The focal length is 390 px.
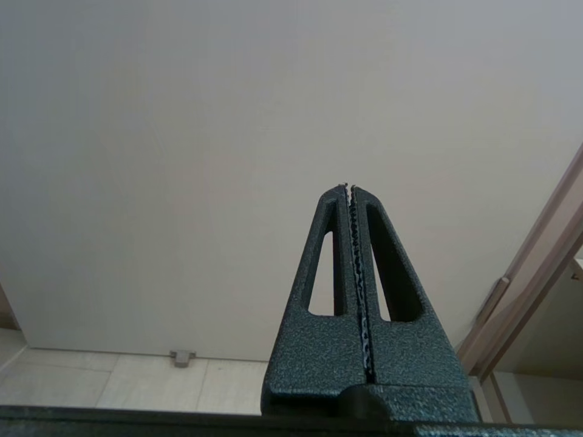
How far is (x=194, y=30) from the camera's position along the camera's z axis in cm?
43.6

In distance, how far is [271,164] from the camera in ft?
1.765

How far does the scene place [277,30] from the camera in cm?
43.6

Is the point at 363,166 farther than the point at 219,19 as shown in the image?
Yes

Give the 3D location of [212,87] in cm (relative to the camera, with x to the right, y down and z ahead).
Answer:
(-9.5, -15.8, 47.4)

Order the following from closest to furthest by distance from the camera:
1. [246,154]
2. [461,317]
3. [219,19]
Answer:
[219,19], [246,154], [461,317]

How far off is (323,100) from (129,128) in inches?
9.83

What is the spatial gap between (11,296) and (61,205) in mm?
250

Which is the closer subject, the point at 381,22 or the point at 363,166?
the point at 381,22

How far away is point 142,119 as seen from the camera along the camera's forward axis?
1.630 feet

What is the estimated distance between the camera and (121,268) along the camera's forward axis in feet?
2.133

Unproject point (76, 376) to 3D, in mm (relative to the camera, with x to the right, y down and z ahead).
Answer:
(-429, 317, 789)

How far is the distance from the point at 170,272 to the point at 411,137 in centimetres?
43.8

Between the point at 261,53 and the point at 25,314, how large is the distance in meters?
0.633

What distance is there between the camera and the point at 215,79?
18.43 inches

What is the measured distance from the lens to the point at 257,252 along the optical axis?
63.7 cm

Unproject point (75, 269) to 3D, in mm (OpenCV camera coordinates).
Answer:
(-353, 83, 648)

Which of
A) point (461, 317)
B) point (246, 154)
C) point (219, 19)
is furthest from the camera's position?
point (461, 317)

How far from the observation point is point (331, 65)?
45.9cm

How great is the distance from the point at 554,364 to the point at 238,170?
762 mm

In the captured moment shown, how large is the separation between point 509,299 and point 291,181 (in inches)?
18.70

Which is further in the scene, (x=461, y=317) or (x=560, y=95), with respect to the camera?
(x=461, y=317)

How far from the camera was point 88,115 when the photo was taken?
49.1cm
